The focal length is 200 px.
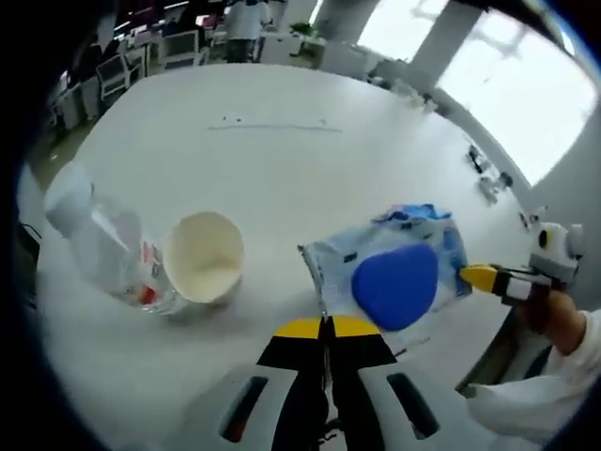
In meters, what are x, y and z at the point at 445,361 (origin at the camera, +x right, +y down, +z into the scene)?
(0.195, 0.200, 0.215)

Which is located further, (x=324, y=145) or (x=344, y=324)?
(x=324, y=145)

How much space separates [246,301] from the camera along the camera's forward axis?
0.195 metres

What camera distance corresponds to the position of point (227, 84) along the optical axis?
43.4cm

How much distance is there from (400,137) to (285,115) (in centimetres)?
34.9

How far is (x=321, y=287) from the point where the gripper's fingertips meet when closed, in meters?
0.018

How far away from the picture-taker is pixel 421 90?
5.381ft

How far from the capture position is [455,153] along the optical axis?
0.696 meters

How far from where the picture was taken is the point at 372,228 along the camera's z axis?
174 mm

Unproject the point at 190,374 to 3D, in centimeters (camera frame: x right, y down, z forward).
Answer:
(-13.3, 14.6, 13.2)

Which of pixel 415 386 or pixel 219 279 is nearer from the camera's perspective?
pixel 415 386

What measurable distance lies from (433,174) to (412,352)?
0.458 meters

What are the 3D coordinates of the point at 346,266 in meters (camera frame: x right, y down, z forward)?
(0.020, 0.026, 0.151)

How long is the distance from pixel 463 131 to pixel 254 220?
1887mm

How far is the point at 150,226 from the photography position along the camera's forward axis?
0.630ft

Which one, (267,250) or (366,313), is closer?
(366,313)

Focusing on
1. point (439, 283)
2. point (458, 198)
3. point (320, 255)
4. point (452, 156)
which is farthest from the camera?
point (452, 156)

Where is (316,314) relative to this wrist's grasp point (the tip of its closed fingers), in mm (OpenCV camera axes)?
(-1, 41, 85)

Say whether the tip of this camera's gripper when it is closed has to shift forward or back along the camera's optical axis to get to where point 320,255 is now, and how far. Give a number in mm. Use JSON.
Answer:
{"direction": "forward", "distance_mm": 19}

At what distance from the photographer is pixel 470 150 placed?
0.868m

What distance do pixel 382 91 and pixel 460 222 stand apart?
0.842 meters

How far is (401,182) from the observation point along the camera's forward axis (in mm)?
392

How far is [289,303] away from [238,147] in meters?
0.270

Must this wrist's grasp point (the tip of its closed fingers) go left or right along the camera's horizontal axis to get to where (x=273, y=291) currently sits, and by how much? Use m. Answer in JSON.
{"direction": "left", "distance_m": 0.048}

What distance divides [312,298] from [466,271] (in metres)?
0.186

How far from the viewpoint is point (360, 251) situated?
16.0 centimetres

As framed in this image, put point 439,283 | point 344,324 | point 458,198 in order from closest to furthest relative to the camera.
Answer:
point 344,324
point 439,283
point 458,198
